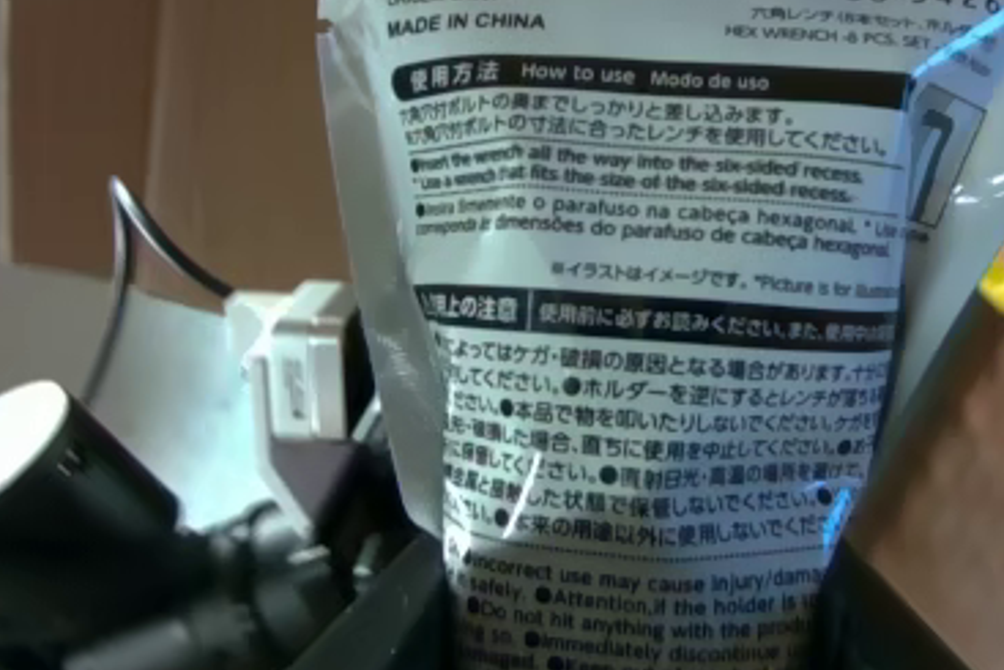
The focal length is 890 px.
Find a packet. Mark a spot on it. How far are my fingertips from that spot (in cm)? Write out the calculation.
Where the fingertips would meet: at (632, 553), depth ≈ 9.5 cm
Packet: at (707, 75), depth ≈ 7.9 cm
Forward = object depth - fingertip depth = 7.9 - 9.5 = -1.6 cm
Right of the fingertips ≈ 0.7 cm
Down from the fingertips ≈ -4.8 cm
Total distance = √(forward² + right² + down²) = √((-1.6)² + 0.7² + (-4.8)²) = 5.1 cm
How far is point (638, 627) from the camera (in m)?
0.076
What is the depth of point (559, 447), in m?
0.076
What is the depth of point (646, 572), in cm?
7.6
